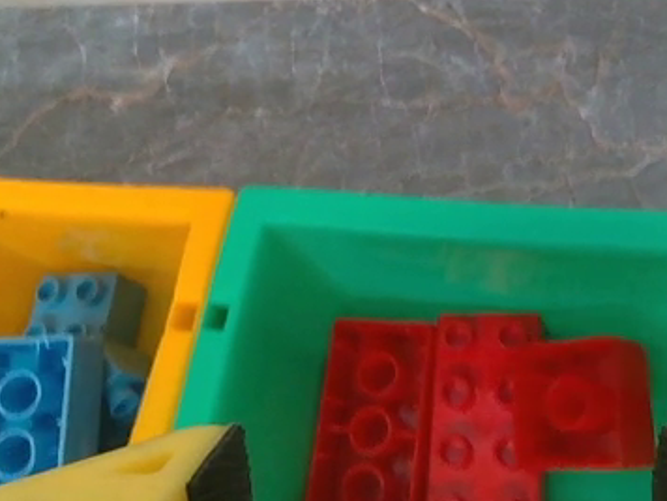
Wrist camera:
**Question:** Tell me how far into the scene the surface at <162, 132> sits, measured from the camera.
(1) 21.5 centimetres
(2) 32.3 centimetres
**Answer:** 2

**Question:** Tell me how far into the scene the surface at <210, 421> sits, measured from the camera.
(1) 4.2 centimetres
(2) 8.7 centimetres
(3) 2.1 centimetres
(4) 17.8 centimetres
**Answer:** 4

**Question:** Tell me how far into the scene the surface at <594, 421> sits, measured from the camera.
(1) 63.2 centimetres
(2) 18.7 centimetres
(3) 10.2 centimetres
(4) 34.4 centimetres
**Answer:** 2

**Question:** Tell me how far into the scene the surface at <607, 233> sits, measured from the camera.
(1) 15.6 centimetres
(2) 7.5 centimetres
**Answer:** 1

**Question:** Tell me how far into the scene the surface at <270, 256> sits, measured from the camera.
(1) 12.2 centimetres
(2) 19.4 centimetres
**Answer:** 2

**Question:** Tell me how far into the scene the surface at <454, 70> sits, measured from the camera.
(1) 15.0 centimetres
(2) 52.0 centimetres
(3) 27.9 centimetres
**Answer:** 3

